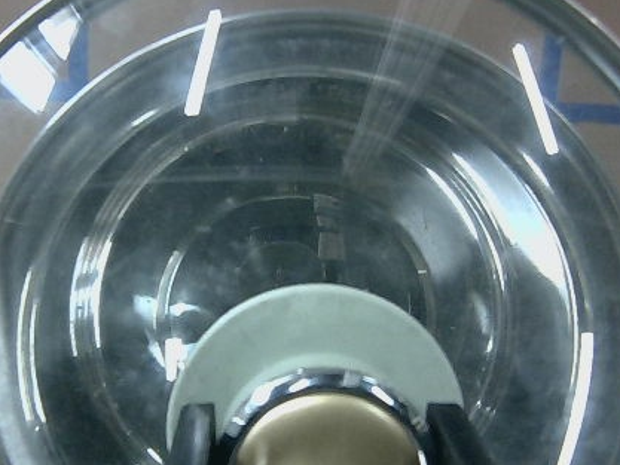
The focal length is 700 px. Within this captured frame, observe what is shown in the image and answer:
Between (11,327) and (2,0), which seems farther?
(2,0)

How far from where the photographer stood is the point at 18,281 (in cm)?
19.7

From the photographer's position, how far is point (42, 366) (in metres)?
0.20

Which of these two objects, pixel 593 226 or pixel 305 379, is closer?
pixel 305 379

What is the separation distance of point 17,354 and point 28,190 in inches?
1.92

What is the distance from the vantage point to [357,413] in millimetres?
130

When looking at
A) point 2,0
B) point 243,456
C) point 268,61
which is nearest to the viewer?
point 243,456

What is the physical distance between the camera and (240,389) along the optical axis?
0.15 m

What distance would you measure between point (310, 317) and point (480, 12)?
9.5 centimetres

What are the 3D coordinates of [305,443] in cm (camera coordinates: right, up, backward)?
(-0.1, -4.0, -13.0)

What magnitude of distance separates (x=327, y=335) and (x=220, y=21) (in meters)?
0.09

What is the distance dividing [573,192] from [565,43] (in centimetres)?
4.0

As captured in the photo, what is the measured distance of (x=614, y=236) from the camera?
0.20m

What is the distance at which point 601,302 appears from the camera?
203mm

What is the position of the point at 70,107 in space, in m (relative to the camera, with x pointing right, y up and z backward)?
(-0.066, 0.034, -0.191)

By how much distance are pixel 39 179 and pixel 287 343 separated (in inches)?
3.62

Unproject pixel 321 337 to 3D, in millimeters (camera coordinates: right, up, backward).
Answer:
(3, -23, -151)

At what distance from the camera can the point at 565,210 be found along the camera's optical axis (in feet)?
0.66

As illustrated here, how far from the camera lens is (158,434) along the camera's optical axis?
8.20 inches

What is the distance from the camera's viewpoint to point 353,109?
20.0 centimetres

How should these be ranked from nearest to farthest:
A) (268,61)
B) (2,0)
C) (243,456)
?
1. (243,456)
2. (268,61)
3. (2,0)

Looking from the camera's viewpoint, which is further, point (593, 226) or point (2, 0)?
point (2, 0)

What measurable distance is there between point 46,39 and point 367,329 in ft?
0.37
